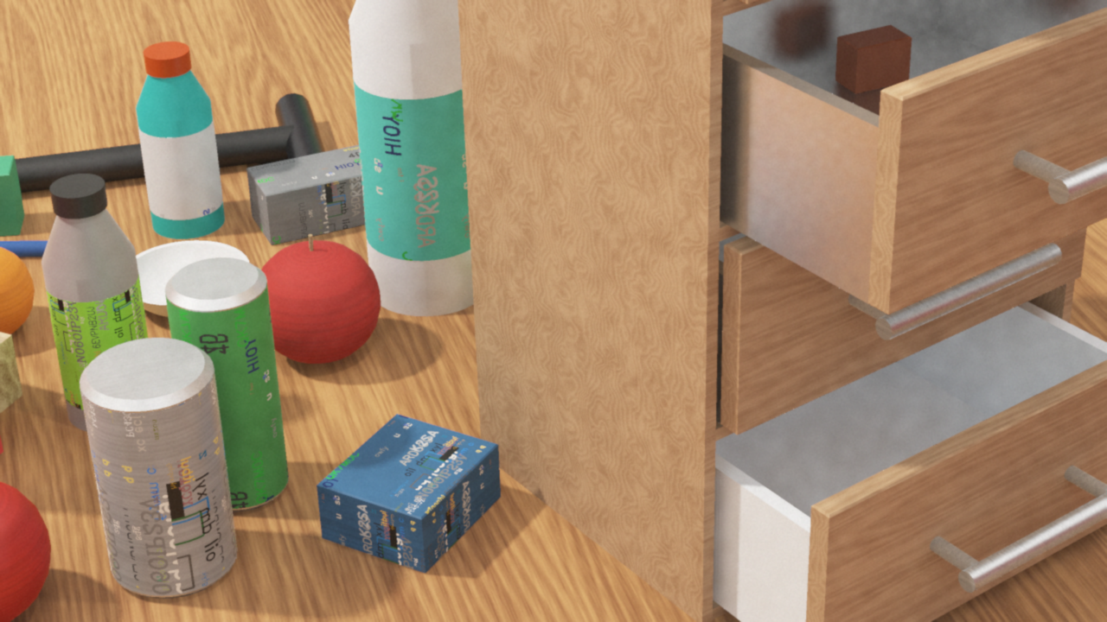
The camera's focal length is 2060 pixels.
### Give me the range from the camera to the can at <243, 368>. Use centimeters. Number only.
107.6

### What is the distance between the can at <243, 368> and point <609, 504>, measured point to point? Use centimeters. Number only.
20.4

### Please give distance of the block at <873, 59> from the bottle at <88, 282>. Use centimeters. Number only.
44.7

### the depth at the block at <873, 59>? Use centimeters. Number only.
102.6

